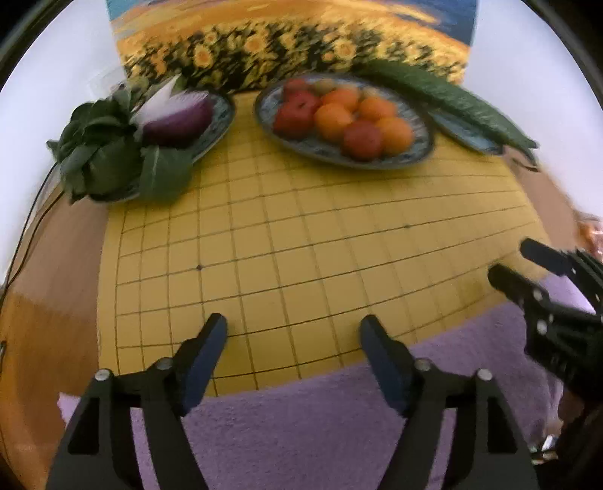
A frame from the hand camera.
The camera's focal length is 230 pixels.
The yellow grid board located at [302, 245] has a depth from the camera of 14.2 cm.
Of the fluffy purple towel located at [302, 434] and the point at [344, 71], the more remote from the camera is the point at [344, 71].
From where the picture was taken, the point at [160, 421] is about 4.5 cm away.
